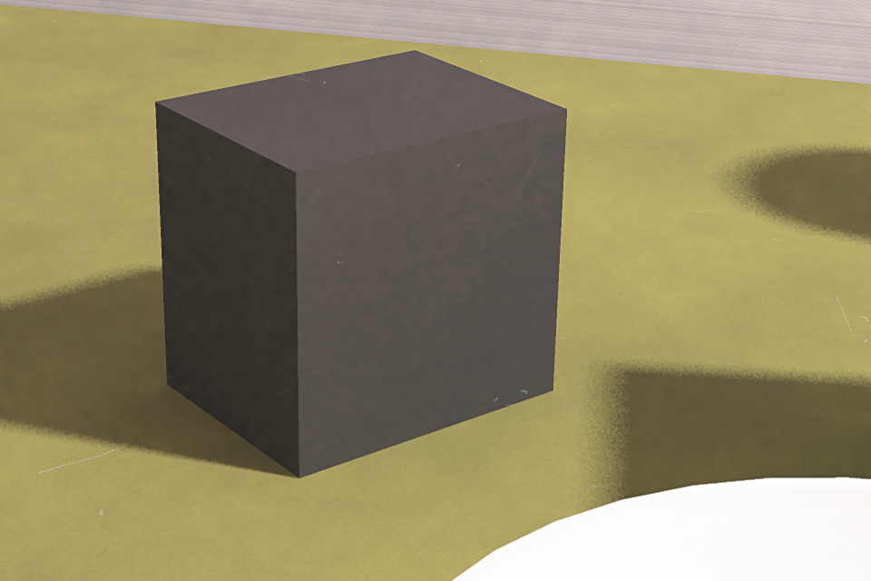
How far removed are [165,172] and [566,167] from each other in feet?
0.60

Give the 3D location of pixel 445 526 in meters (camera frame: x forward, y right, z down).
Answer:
(0.357, 0.002, 0.045)

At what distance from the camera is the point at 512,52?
0.65 m

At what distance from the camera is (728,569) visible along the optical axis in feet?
0.97

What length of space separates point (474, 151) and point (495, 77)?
25.4 centimetres

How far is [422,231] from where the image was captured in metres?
0.37

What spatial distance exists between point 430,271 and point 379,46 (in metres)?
0.29

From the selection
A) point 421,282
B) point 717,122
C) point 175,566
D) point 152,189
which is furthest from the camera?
point 717,122

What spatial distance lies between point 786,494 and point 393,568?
79 millimetres

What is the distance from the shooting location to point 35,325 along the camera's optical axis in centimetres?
43.6

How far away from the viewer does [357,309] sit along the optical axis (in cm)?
36.7

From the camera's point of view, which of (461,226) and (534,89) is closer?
(461,226)

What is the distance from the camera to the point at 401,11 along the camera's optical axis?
87.6 centimetres

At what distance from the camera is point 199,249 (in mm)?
383

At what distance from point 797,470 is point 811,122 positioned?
0.752ft

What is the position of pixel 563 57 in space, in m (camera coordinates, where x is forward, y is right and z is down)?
(0.646, 0.044, -0.080)

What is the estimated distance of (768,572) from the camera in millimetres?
298

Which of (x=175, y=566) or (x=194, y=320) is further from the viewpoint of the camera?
(x=194, y=320)

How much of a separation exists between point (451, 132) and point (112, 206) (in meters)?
0.17

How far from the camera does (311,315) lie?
36.0cm

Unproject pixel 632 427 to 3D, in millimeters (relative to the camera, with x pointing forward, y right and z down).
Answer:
(395, 42, 29)

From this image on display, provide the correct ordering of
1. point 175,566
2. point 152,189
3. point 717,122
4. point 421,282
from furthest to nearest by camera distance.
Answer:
point 717,122 → point 152,189 → point 421,282 → point 175,566

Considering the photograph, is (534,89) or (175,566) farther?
(534,89)
